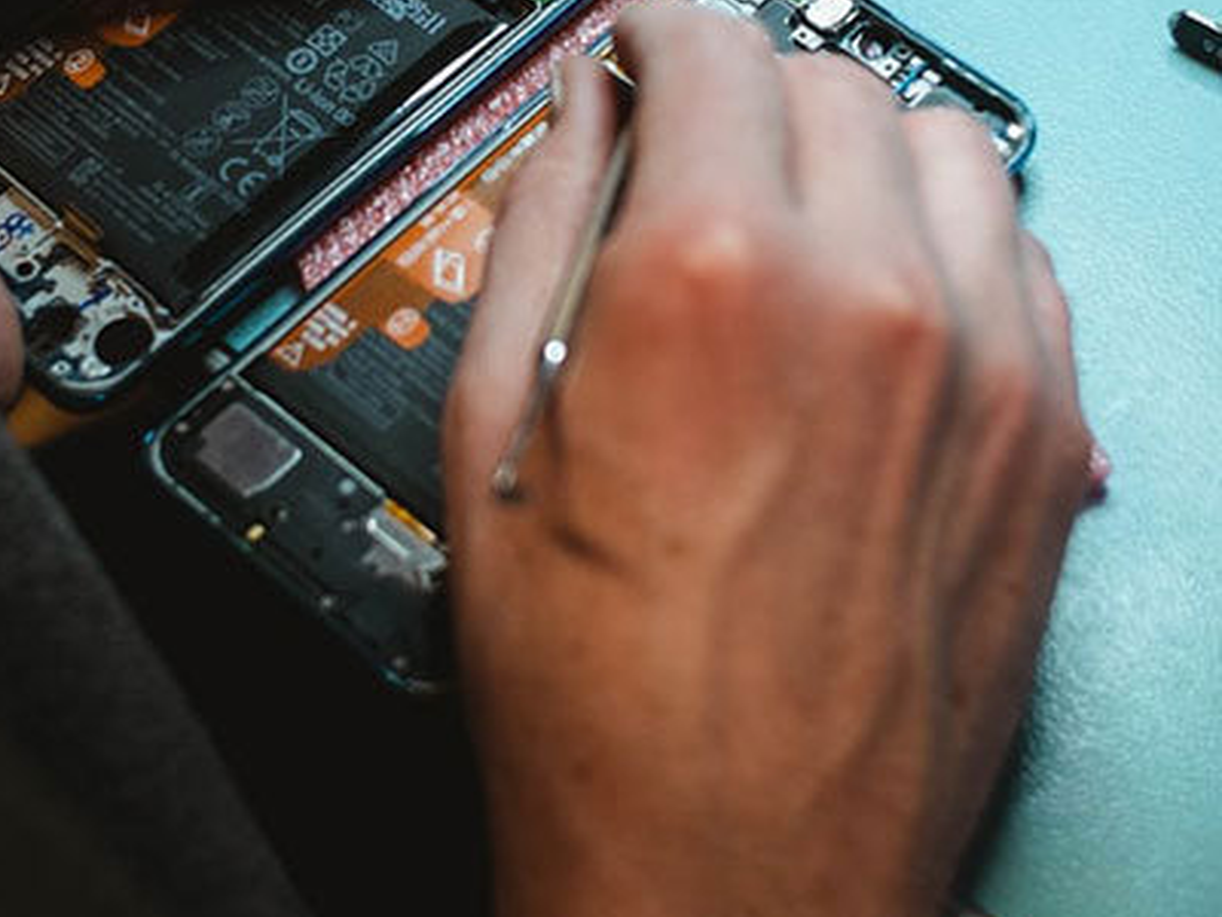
Going straight from the black rectangular part located at 236,99 to the point at 930,178 covers 13.0 cm.
In camera coordinates, the disassembled smartphone located at 404,325 has a depth of 43.7 cm.
Measured in 3D, the distance from the disassembled smartphone located at 404,325 to the small metal tool located at 563,322 is 6.8 cm.
Of the black rectangular part located at 236,99 and the small metal tool located at 563,322, the one farther from the camera is the black rectangular part.
